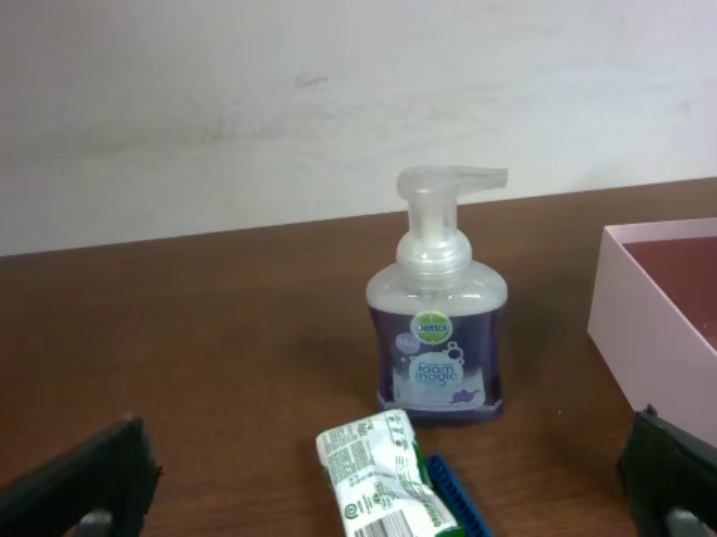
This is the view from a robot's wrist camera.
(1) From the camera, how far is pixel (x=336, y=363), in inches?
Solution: It's 15 inches away.
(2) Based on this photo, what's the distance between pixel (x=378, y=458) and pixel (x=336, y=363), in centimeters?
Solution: roughly 13 centimeters
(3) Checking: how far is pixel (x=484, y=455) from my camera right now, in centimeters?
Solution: I'd estimate 29 centimeters.
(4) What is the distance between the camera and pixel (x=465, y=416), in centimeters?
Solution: About 31 centimeters.
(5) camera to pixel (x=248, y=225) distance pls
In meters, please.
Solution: That's 0.64 meters.
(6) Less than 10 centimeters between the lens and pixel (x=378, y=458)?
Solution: No
